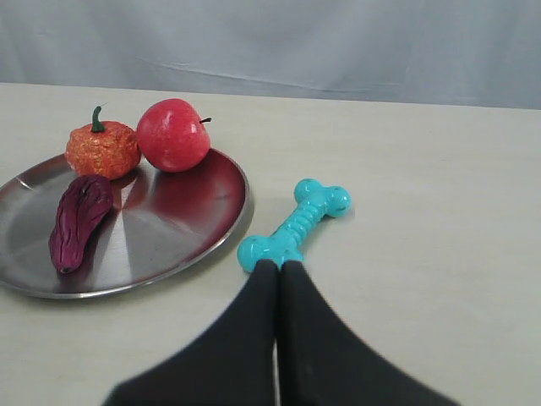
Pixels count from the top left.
- Estimate depth: the surface at (414, 366).
- Roughly 0.289m.
- Locate an orange pumpkin toy with one point.
- (102, 150)
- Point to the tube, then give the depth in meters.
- Not in the image.
- How far apart, point to point, are the surface at (533, 366) and the surface at (390, 37)?
- Roughly 0.692m.
- Find the shiny metal plate. Give the pixel, then the depth in meters.
- (170, 229), 0.407m
- The red apple — depth?
- Roughly 0.452m.
- Locate the turquoise bone and estimate the distance from the camera (meters).
- (296, 223), 0.376m
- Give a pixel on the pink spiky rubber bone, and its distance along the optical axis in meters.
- No pink spiky rubber bone visible.
